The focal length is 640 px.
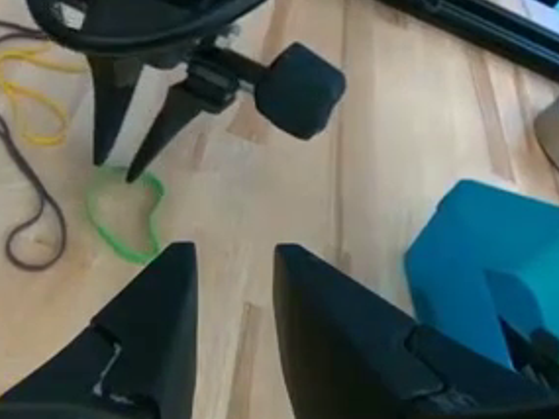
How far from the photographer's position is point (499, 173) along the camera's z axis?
565mm

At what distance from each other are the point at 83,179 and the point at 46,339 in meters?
0.104

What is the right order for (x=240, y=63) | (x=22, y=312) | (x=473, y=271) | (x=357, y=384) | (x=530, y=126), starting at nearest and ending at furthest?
(x=357, y=384) < (x=22, y=312) < (x=240, y=63) < (x=473, y=271) < (x=530, y=126)

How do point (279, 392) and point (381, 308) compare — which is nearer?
point (381, 308)

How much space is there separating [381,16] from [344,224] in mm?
294

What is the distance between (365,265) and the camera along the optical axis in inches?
16.86

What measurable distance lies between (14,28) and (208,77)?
6.71 inches

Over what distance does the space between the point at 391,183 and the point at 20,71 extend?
0.277 m

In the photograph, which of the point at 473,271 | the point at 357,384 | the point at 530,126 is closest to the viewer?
the point at 357,384

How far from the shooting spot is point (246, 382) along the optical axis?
337 millimetres

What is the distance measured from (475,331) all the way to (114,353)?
318mm

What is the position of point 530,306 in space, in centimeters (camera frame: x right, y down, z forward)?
(17.0, 6.6, 47.2)

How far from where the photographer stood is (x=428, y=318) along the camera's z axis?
1.334 feet

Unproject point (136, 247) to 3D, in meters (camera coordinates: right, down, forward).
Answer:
(-0.081, 0.021, 0.354)

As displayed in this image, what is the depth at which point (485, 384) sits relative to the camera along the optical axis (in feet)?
0.220

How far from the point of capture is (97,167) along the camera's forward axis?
37.3cm

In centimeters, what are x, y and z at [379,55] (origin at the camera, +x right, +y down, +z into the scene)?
(9.0, -14.3, 60.0)

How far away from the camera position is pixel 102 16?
0.271 m

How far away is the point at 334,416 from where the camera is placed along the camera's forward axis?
0.083m

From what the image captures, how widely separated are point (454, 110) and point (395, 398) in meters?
0.561

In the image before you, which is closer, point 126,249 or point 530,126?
point 126,249

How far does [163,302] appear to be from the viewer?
8.0 centimetres

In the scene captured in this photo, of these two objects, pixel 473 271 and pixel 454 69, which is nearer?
pixel 473 271
